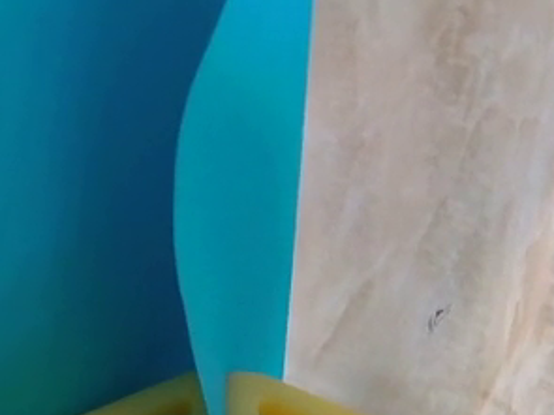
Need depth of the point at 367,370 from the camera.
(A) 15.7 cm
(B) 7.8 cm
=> A
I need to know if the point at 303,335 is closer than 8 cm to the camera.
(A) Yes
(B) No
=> B
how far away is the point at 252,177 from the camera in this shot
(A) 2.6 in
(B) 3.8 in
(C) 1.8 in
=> B
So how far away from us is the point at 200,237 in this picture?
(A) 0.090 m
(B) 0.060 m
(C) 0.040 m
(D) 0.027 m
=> A
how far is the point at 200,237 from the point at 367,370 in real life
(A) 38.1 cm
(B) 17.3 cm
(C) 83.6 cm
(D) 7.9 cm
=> D
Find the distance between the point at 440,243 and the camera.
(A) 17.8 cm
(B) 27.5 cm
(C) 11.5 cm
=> A
